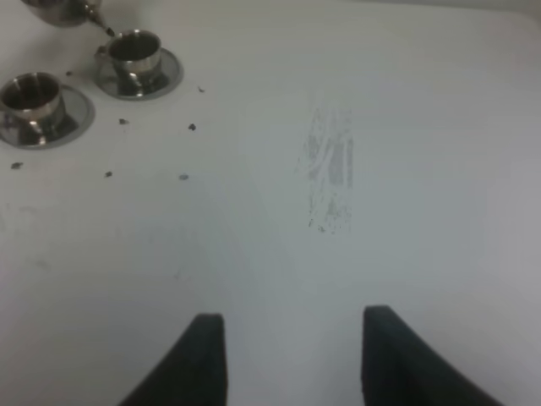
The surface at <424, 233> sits 44.3 centimetres from the camera.
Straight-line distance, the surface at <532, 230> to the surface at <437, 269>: 10.1 centimetres.
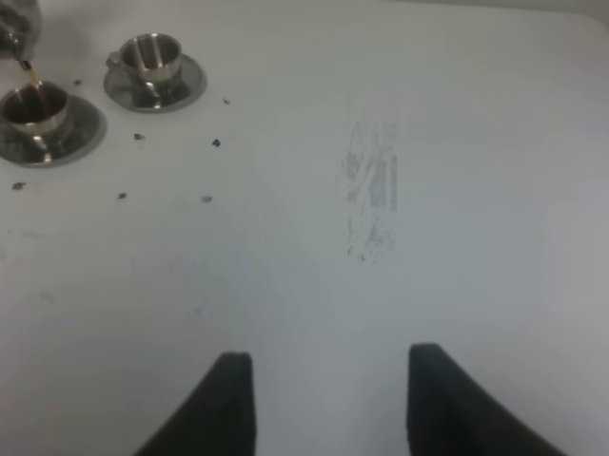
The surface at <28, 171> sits 49.7 centimetres from the camera.
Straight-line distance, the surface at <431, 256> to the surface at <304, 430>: 16.9 centimetres.
